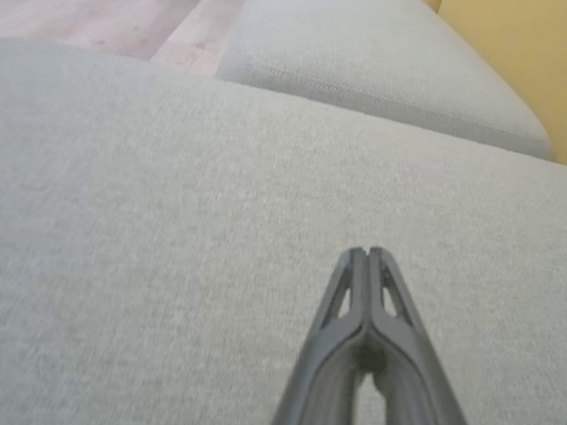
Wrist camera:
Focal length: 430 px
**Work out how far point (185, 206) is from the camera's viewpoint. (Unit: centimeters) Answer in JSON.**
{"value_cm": 26.6}

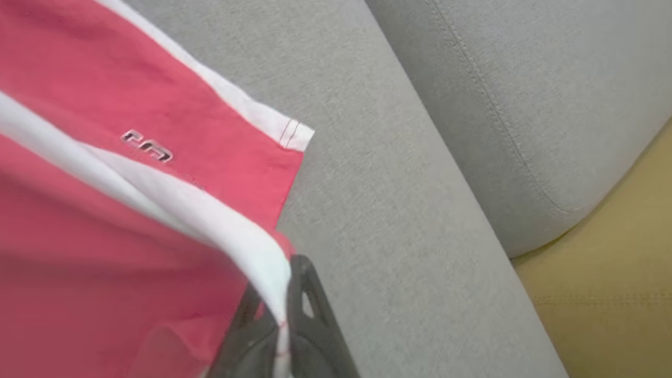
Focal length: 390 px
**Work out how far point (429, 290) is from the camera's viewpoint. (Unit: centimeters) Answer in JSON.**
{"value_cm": 28.8}

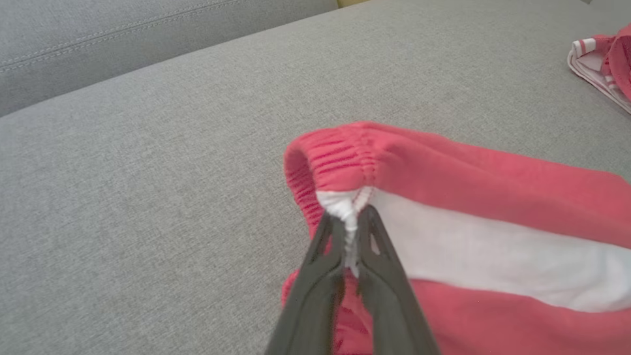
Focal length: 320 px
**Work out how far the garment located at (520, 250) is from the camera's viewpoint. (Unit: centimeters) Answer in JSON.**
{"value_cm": 12.2}

